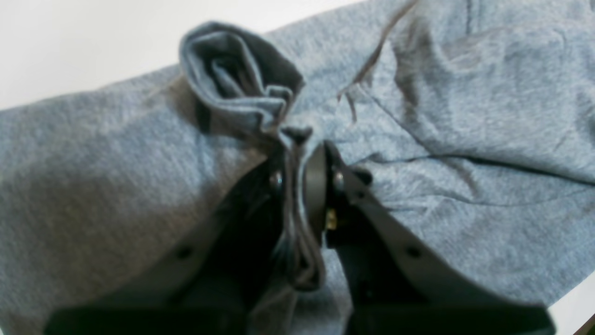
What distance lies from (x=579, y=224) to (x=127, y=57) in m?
0.300

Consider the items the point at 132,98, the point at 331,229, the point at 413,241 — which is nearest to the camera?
the point at 413,241

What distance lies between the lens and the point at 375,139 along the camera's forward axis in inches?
5.78

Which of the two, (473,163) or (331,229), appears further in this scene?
(473,163)

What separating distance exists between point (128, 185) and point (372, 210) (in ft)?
0.419

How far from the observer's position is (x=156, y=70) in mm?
141

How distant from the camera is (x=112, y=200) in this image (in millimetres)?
134

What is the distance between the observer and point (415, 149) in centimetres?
15.2

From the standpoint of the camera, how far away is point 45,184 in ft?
0.432

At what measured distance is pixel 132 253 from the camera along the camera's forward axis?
0.135 metres

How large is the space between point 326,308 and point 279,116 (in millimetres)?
105

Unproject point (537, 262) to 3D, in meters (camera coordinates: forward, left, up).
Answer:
(0.157, -0.148, -0.058)

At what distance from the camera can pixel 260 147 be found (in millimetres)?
134

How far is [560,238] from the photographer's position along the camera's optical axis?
0.161 metres

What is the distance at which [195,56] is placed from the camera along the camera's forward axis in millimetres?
116

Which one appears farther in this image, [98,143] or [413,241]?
[98,143]

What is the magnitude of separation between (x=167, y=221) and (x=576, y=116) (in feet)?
0.878

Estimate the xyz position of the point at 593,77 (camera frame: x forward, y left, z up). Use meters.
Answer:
(0.172, -0.204, 0.065)

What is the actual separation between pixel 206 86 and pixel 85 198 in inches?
3.52

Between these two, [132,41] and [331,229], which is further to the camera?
[132,41]

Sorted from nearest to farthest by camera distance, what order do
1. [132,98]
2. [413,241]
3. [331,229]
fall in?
[413,241] < [331,229] < [132,98]

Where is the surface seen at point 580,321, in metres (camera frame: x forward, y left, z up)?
(0.155, -0.176, -0.096)

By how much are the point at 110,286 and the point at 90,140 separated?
80 millimetres
